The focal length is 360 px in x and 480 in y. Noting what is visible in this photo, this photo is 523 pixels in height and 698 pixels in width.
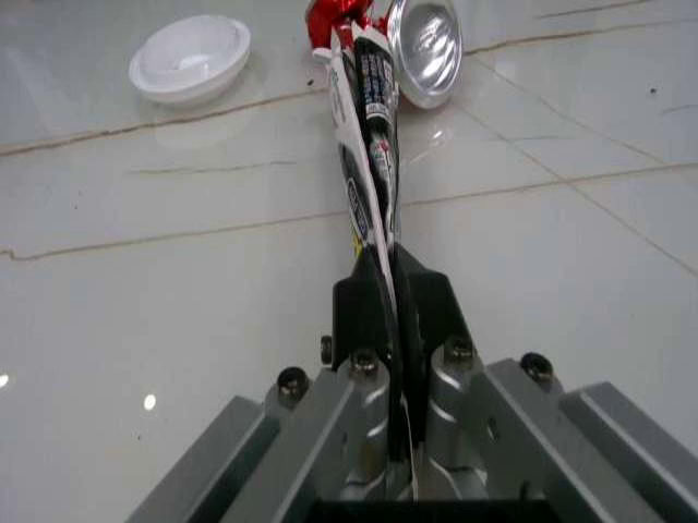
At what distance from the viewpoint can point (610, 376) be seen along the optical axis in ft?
0.376

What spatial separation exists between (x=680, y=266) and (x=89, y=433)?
22.8cm

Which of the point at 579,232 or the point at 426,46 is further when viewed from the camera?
the point at 426,46

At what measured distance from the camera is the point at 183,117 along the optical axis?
0.248m

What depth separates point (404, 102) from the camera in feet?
0.723

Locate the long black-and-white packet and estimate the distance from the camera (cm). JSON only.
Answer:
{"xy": [364, 166], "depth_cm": 13.6}

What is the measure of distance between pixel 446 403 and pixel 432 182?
4.23 inches

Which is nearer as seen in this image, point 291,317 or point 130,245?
point 291,317

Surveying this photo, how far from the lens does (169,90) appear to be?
24.8 centimetres

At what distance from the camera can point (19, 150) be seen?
0.253m

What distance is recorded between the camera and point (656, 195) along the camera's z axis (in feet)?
0.504

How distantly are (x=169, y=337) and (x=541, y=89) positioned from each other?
225mm

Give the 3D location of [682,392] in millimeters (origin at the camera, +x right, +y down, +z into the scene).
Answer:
(107, 31, 109)

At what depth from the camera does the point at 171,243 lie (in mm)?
178

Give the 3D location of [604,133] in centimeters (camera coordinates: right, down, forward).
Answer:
(13.5, -5.0, 18.0)

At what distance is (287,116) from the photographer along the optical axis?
229 mm

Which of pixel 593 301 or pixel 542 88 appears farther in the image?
pixel 542 88

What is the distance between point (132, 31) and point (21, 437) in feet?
1.111
